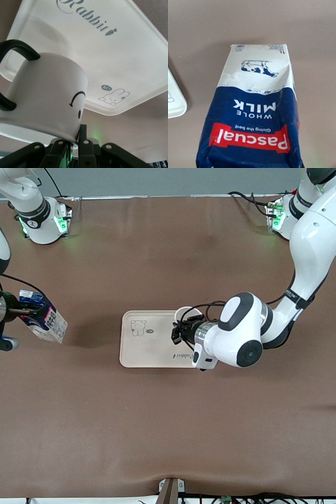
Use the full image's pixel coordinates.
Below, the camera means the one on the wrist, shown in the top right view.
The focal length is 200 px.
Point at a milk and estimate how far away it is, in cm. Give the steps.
Position in the image: (254, 119)
Endpoints: (202, 131), (298, 130)
Span in the image = √((298 − 202)² + (131 − 130)²) = 96 px
Physical span ≈ 6.8 cm
Distance from the camera = focal length × physical span ÷ span in the image = 200 × 6.8 ÷ 96 = 14.2 cm
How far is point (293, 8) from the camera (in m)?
0.358
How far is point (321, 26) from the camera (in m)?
0.375
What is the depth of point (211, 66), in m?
0.417
